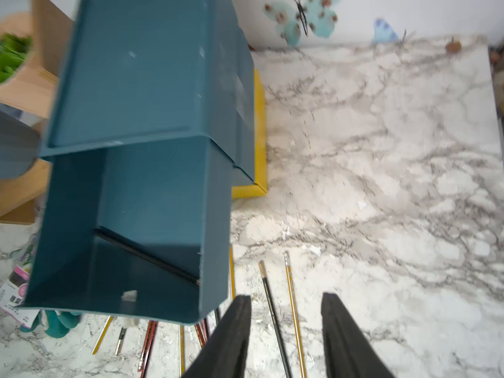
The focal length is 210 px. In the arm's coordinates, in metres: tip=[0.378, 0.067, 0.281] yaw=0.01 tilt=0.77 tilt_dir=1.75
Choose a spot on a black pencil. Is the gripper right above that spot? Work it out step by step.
Black pencil: pixel (262, 268)
Spot straight below the gripper: (307, 271)
Error right in the image ≈ -0.077 m
Error up in the image ≈ 0.004 m
Image right, in the arm's axes = (cos(yaw), sin(yaw)) = (cos(0.01), sin(0.01)) = (1.000, 0.010)
Image up, in the arm's axes = (-sin(yaw), cos(yaw)) = (-0.010, 1.000)
Move = error right × image right + error up × image up = -0.077 × (1.000, 0.010) + 0.004 × (-0.010, 1.000) = (-0.077, 0.003) m
New position = tip + move = (0.378, 0.067) + (-0.077, 0.003) = (0.301, 0.070) m
Distance to move = √((-0.077)² + 0.003²) = 0.077 m
Lined up (within 0.02 m)? 0.077 ≥ 0.02, so no
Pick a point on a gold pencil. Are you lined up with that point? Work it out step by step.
Gold pencil: pixel (288, 265)
Spot straight below the gripper: (307, 271)
Error right in the image ≈ -0.033 m
Error up in the image ≈ 0.008 m
Image right, in the arm's axes = (cos(yaw), sin(yaw)) = (cos(0.01), sin(0.01)) = (1.000, 0.010)
Image up, in the arm's axes = (-sin(yaw), cos(yaw)) = (-0.010, 1.000)
Move = error right × image right + error up × image up = -0.033 × (1.000, 0.010) + 0.008 × (-0.010, 1.000) = (-0.033, 0.008) m
New position = tip + move = (0.378, 0.067) + (-0.033, 0.008) = (0.345, 0.075) m
Distance to move = √((-0.033)² + 0.008²) = 0.034 m
Lined up (within 0.02 m)? 0.034 ≥ 0.02, so no
